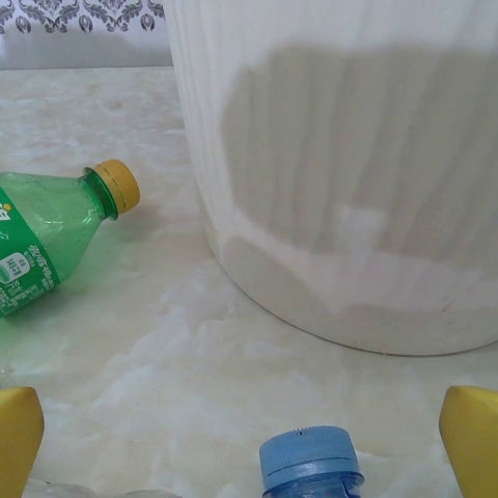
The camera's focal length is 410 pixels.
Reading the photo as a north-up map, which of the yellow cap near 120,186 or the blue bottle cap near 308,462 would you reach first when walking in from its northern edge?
the yellow cap
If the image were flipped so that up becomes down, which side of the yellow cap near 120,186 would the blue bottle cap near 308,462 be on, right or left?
right
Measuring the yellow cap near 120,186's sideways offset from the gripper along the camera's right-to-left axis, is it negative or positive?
positive
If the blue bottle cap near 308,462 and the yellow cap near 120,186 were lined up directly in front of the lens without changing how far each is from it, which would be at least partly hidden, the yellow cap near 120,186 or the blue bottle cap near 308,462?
the yellow cap
